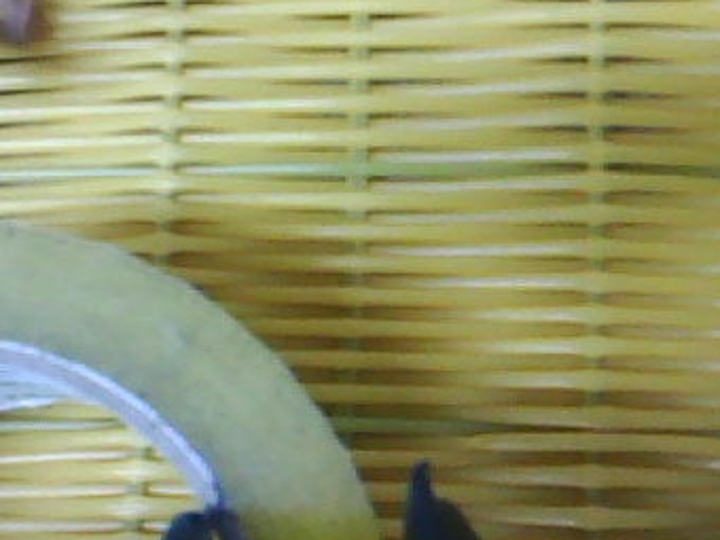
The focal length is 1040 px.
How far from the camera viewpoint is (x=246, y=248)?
0.173m

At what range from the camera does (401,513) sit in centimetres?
16.4

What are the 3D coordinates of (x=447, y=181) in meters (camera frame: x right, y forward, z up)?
(0.014, 0.174, 0.015)

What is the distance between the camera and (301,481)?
0.374 ft

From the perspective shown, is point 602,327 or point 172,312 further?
point 602,327

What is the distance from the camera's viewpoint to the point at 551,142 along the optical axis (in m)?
0.173

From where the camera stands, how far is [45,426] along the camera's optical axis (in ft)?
0.551

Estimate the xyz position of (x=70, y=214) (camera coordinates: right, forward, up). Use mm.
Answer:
(-49, 174, 9)

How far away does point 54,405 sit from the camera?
168mm

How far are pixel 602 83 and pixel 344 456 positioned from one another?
0.088 meters

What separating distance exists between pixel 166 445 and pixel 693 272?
93 millimetres

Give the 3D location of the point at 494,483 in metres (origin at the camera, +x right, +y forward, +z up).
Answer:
(0.021, 0.164, -0.033)

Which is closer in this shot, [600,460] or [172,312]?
[172,312]

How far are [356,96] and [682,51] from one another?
0.053 metres

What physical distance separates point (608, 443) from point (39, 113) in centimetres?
10.9

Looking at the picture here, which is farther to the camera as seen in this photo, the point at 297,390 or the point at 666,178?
the point at 666,178

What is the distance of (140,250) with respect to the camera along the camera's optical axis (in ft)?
0.567

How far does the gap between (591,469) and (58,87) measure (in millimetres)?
109

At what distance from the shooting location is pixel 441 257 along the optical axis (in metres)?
0.172

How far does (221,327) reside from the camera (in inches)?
4.67

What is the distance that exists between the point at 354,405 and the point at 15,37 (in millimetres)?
83
